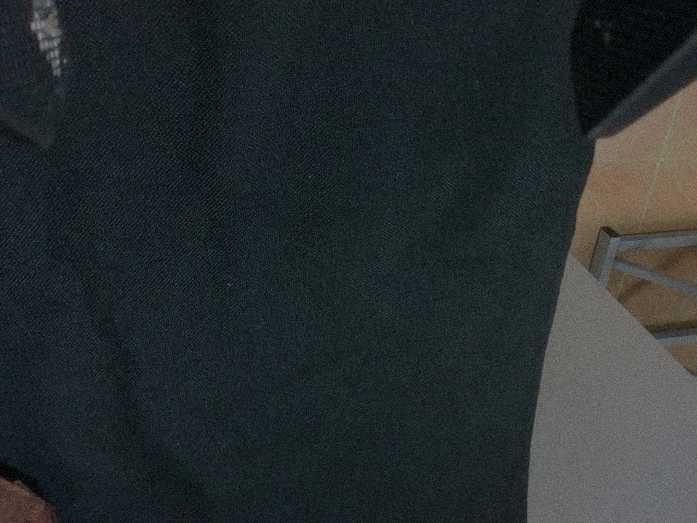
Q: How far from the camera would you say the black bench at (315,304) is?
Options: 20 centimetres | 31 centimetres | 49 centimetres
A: 31 centimetres
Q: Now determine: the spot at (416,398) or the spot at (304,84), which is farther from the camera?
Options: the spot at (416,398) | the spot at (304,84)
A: the spot at (416,398)
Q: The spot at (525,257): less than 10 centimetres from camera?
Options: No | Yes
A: No
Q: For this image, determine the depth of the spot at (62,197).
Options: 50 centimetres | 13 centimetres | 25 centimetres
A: 25 centimetres
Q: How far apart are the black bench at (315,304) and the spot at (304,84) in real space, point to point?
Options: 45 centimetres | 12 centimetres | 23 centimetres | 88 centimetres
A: 12 centimetres
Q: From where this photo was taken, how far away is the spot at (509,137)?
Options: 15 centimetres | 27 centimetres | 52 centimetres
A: 27 centimetres
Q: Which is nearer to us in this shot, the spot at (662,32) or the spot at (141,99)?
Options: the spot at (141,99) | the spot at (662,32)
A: the spot at (662,32)
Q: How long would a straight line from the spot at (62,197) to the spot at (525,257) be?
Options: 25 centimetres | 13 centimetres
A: 25 centimetres
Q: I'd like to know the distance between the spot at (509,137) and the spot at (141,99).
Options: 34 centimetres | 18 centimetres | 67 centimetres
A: 18 centimetres
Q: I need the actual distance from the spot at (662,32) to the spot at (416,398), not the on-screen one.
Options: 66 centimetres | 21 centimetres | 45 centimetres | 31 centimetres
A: 31 centimetres
